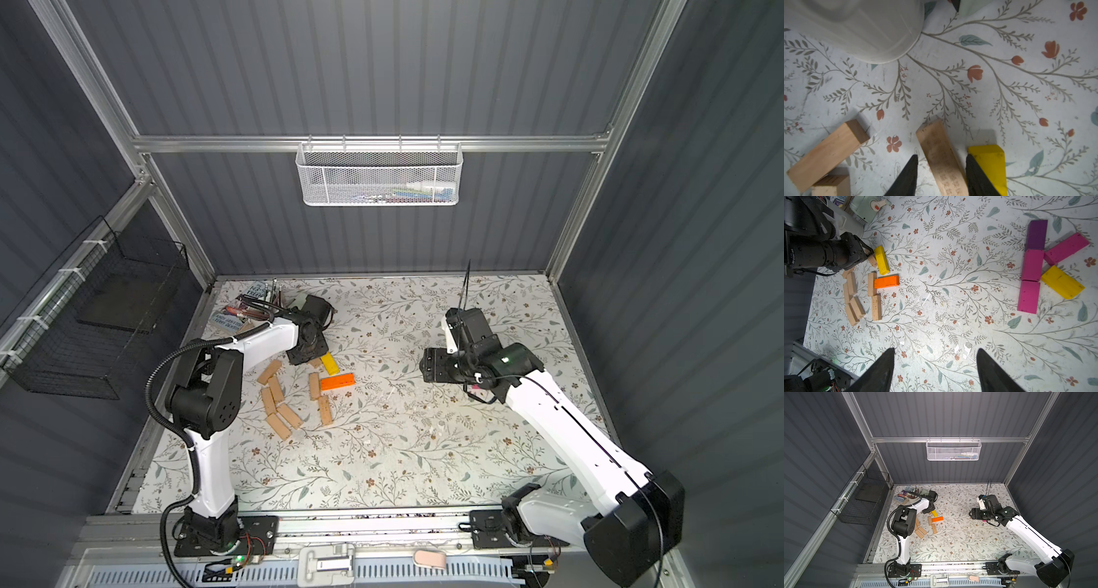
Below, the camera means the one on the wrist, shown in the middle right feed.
Question for the scene: gripper goes 30 centimetres ahead in its facing direction — is the slanted yellow block located at x=1062, y=281 still beyond it? True or false?
false
How far must you still advance to be level with the purple block located at x=1036, y=234? No need to be exact. Write numbers in words.
twenty centimetres
what in-plane offset gets the end effector aligned with the slanted yellow block located at x=1062, y=281 in the wrist cam view
No need to be exact. Write numbers in words.
right by twenty-four centimetres, up by one centimetre
Before grasping the purple block located at x=1036, y=234, does the gripper need to go left? True or false?
false
